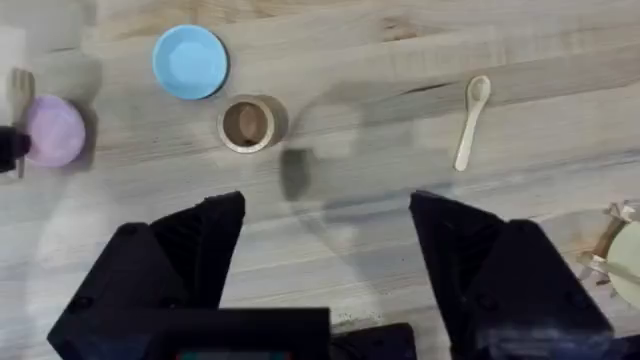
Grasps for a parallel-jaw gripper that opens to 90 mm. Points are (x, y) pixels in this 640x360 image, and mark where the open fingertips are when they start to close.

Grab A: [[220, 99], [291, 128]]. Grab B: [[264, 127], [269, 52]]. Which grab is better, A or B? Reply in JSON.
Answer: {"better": "A", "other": "finger_hits_object"}

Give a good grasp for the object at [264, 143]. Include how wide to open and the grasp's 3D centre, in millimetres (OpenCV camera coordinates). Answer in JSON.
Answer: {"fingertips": [[250, 161], [258, 88]], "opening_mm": 78, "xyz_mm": [-74, -52, 388]}

